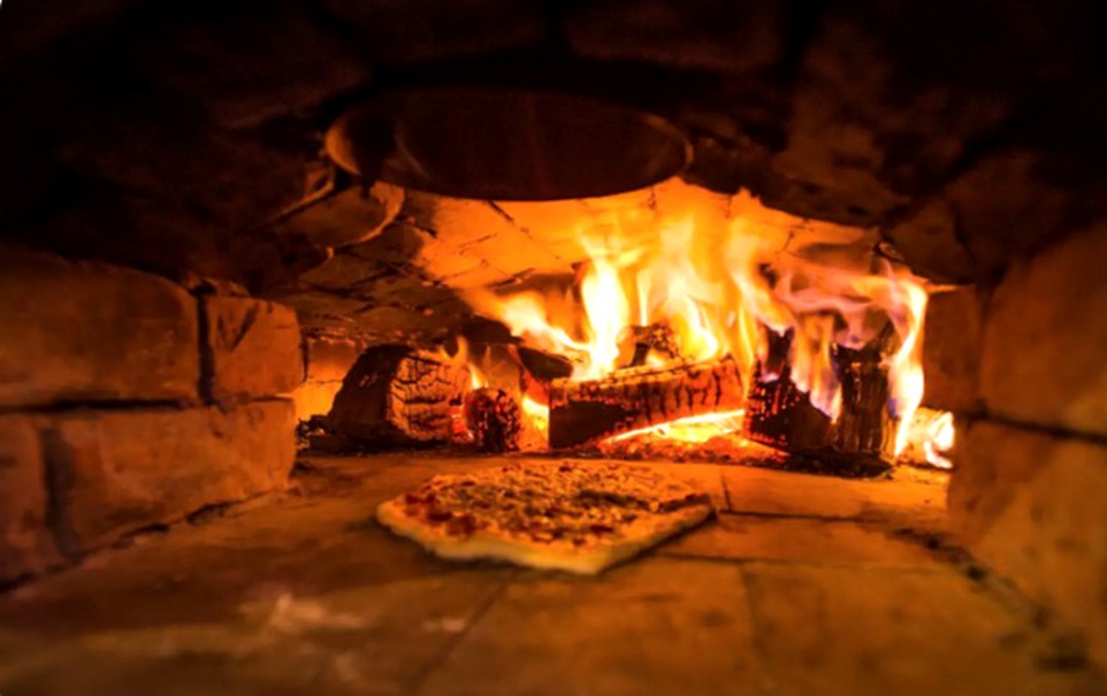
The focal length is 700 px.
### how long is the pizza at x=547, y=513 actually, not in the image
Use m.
0.274

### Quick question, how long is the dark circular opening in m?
0.271

